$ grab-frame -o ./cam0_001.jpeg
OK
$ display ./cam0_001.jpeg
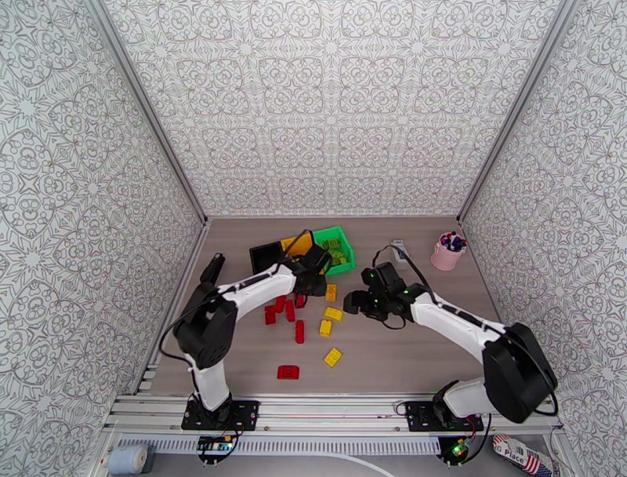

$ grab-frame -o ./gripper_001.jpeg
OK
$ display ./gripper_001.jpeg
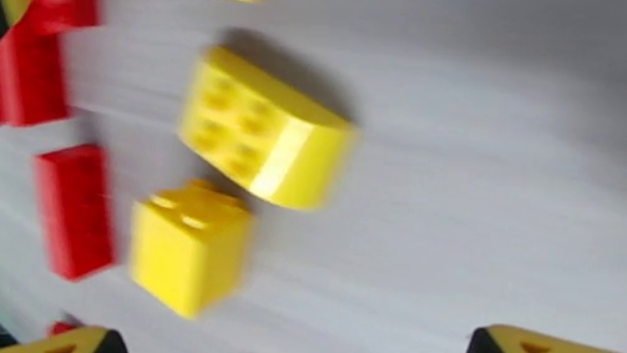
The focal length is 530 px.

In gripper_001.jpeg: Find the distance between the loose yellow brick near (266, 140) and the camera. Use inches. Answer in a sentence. As far as I can tell, the loose yellow brick near (266, 140) is 6.4 inches from the camera.
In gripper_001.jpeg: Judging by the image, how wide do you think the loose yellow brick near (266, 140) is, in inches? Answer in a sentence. The breadth of the loose yellow brick near (266, 140) is about 1.5 inches.
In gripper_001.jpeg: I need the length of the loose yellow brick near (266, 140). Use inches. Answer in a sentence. Lengthwise, the loose yellow brick near (266, 140) comes in at around 2.2 inches.
